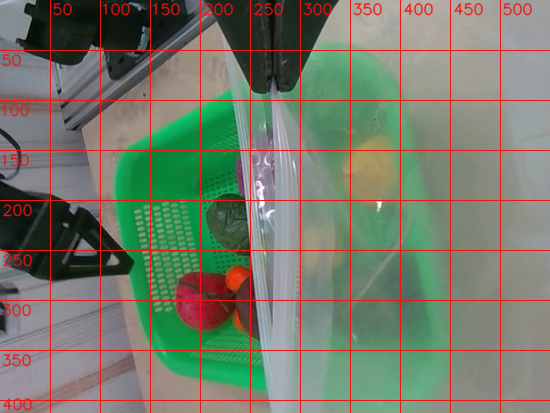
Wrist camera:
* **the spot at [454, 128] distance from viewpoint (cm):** 32
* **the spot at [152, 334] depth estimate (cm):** 48
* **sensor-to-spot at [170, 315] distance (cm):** 50
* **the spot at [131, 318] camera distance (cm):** 71
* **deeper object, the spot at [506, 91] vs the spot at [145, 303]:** spot at [145, 303]
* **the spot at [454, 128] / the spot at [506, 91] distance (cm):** 4
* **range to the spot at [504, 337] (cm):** 31
